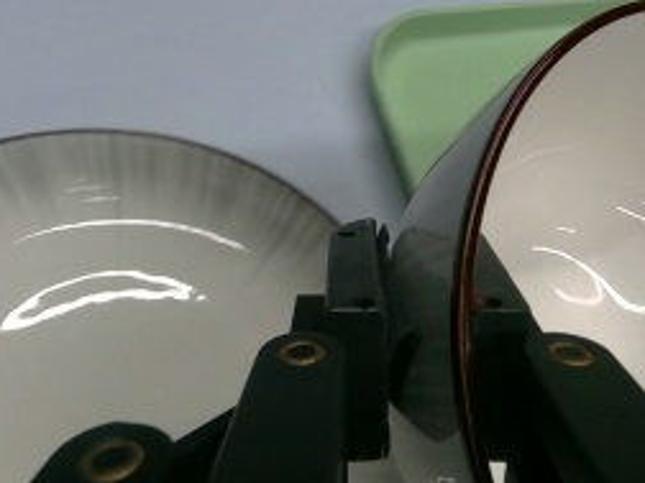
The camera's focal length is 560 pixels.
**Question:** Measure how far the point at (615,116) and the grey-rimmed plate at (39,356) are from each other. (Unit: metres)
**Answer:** 0.217 m.

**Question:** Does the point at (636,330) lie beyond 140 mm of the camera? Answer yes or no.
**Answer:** Yes.

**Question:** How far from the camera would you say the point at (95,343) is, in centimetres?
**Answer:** 22.1 cm.

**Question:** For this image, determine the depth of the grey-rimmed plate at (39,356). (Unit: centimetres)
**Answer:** 21.7 cm.

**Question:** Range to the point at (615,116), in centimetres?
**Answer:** 15.4 cm.

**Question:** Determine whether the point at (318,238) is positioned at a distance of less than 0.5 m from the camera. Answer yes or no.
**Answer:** Yes.

